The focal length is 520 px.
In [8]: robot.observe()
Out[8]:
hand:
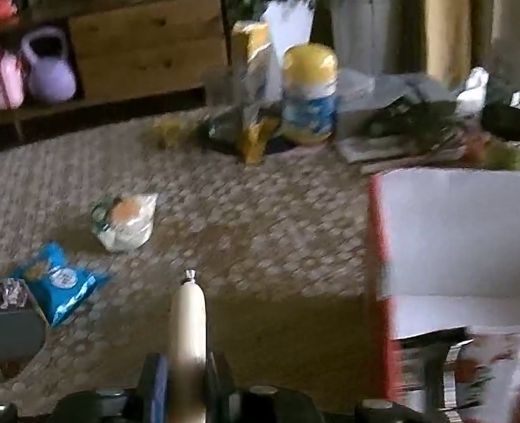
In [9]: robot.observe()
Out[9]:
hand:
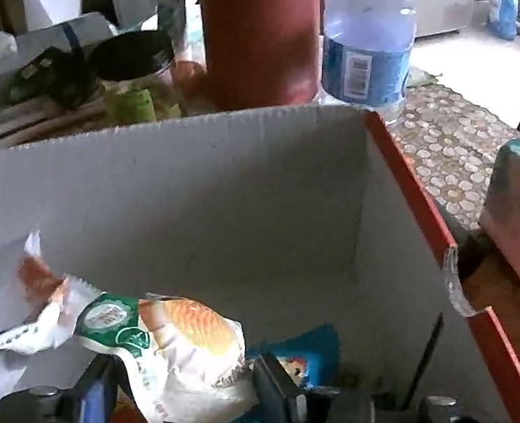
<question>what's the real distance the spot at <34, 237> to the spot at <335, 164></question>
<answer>6 inches</answer>
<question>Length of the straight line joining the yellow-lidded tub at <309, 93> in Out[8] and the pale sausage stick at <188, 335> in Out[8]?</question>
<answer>19 inches</answer>
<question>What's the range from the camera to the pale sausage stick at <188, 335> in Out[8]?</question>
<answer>5 inches</answer>
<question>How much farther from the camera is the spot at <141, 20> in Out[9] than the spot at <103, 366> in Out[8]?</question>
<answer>50 inches</answer>
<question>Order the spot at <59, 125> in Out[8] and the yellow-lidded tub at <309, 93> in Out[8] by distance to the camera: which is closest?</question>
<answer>the yellow-lidded tub at <309, 93> in Out[8]</answer>
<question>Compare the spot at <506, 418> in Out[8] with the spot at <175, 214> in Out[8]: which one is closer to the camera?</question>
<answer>the spot at <506, 418> in Out[8]</answer>
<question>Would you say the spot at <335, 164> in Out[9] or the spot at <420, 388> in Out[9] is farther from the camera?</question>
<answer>the spot at <335, 164> in Out[9]</answer>
